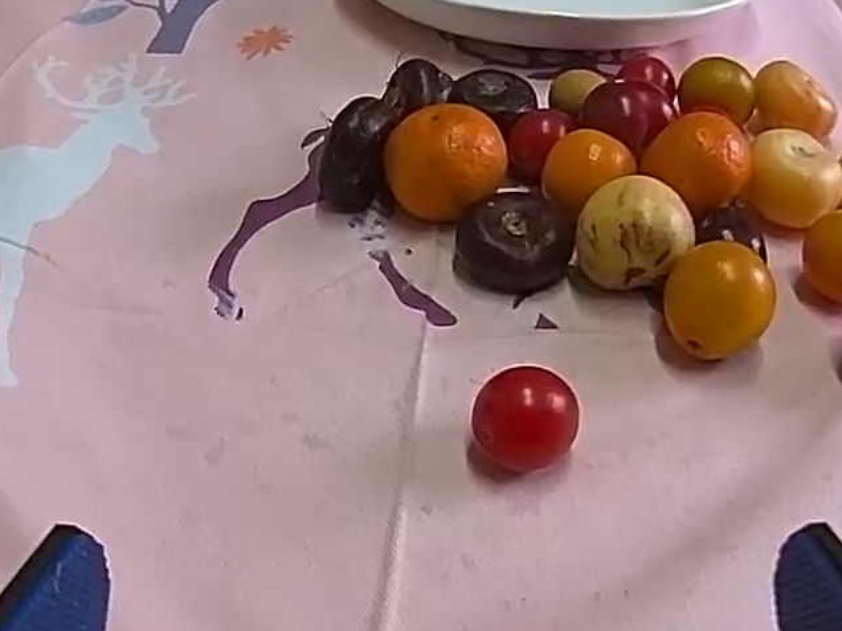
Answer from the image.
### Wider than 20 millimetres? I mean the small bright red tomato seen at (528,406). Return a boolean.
True

